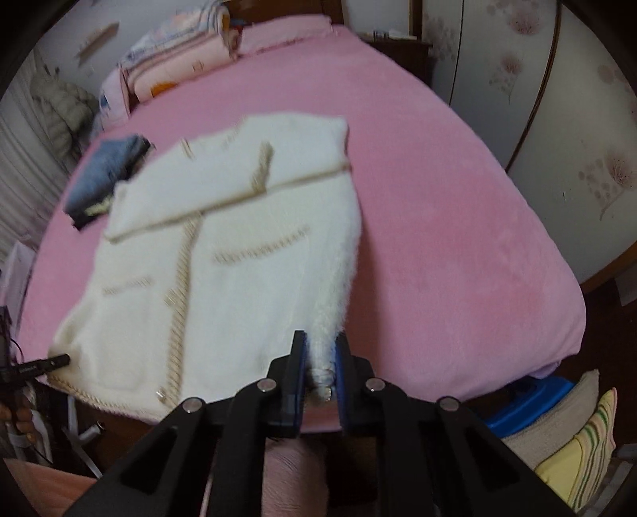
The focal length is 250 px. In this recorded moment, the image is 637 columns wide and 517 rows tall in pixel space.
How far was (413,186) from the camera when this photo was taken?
0.346 metres

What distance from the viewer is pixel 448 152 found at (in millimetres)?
382

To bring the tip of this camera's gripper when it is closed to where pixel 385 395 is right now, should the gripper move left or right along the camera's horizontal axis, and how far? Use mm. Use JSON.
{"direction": "right", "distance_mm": 20}

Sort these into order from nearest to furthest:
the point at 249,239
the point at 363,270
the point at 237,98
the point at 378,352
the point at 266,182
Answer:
the point at 378,352
the point at 363,270
the point at 249,239
the point at 266,182
the point at 237,98

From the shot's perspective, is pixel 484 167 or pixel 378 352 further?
pixel 484 167

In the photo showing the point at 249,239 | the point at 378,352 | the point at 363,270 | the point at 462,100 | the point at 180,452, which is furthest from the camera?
the point at 462,100

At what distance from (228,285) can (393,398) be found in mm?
270

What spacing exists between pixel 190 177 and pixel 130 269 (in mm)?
227

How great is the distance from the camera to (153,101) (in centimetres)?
87.2

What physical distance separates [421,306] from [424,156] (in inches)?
11.29

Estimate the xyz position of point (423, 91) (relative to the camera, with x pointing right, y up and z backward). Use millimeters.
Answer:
(306, 536, -522)

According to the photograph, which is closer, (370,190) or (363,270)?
(363,270)

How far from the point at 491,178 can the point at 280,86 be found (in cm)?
67.4

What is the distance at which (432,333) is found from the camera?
0.247 meters

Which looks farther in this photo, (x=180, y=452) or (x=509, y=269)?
(x=509, y=269)

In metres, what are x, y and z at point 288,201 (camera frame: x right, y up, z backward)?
(-0.047, 0.107, -0.354)

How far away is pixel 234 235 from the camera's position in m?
0.339

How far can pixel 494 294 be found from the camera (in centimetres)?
25.6

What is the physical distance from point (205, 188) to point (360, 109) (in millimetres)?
390

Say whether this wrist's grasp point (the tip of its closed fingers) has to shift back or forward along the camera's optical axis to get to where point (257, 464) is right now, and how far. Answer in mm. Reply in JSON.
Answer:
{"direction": "back", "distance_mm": 83}

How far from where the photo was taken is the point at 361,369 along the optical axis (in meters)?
0.090

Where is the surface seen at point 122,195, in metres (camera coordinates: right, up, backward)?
(-0.485, 0.190, -0.430)

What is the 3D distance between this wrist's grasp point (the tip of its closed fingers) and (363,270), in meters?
0.173

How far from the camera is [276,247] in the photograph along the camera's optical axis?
31.8cm

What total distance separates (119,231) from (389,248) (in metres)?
0.537

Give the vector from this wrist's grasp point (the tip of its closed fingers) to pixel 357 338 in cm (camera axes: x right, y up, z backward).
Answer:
(4.0, -3.4, -12.5)

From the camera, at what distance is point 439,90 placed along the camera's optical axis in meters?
1.276
